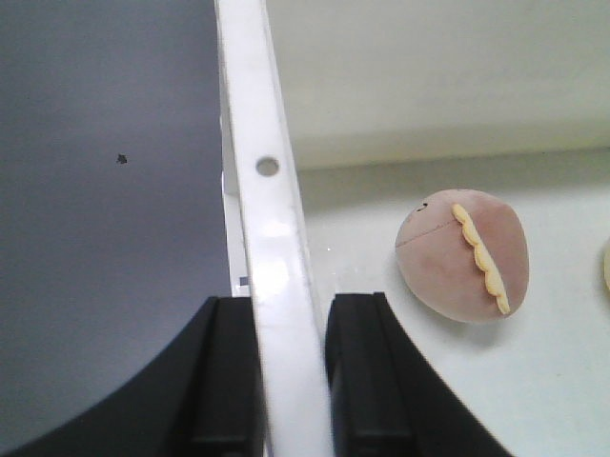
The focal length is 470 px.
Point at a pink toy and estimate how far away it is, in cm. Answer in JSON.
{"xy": [461, 252], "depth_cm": 28.3}
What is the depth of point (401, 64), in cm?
26.2
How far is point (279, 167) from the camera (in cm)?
11.5
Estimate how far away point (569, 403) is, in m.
0.32
